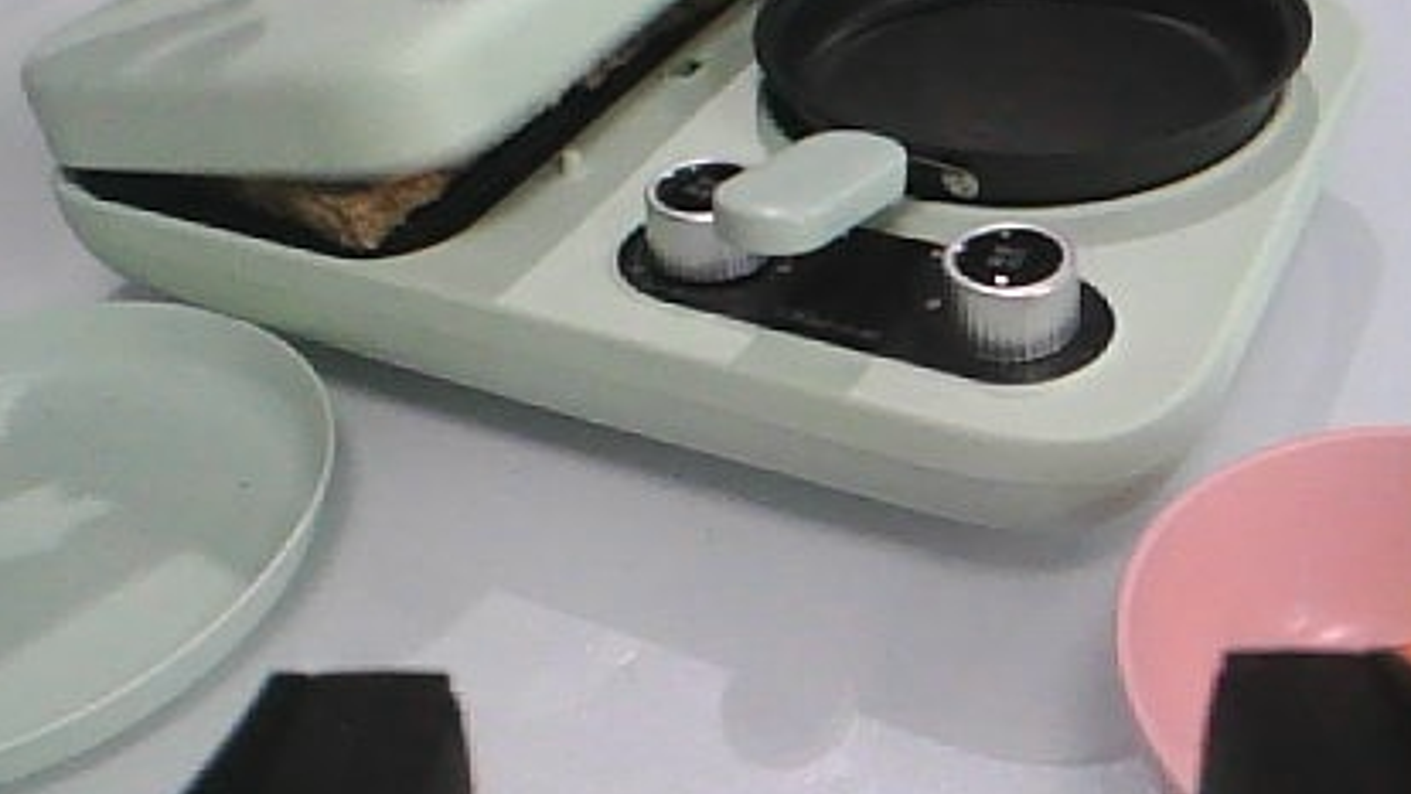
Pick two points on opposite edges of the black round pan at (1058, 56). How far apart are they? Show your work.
Actual size ~ 15.6 cm
Opposite edges: (758, 56), (1303, 56)
Size in the image = 1303 - 758 = 545 px
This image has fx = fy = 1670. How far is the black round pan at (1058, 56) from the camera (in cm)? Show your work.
Depth = focal length * actual size / size in the image = 1670 * 15.6 / 545 = 47.8 cm
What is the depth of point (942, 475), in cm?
39.3
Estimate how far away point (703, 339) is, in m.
0.416
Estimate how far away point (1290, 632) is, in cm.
36.8
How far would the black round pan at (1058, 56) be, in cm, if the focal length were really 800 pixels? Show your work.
Depth = focal length * actual size / size in the image = 800 * 15.6 / 545 = 22.9 cm
